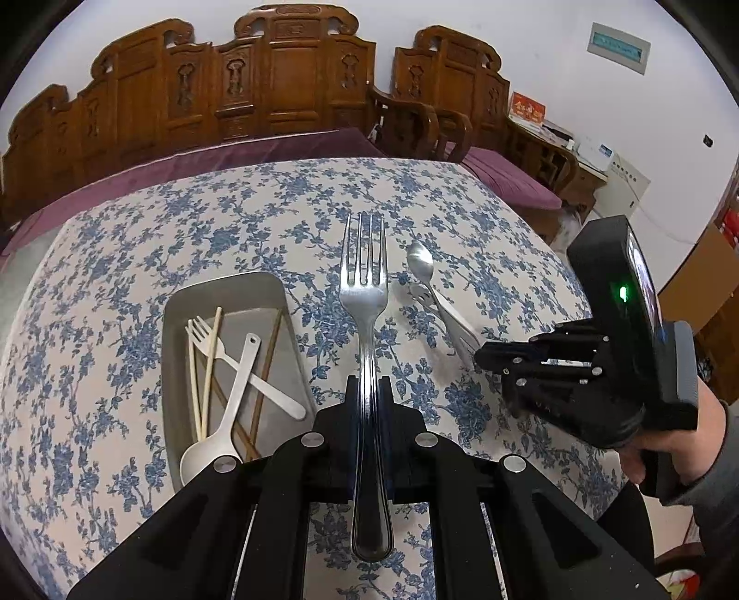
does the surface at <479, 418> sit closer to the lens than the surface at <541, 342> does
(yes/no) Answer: no
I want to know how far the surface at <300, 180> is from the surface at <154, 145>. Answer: Looks like 93.3 centimeters.
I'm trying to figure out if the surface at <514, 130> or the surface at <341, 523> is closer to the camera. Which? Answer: That's the surface at <341, 523>.
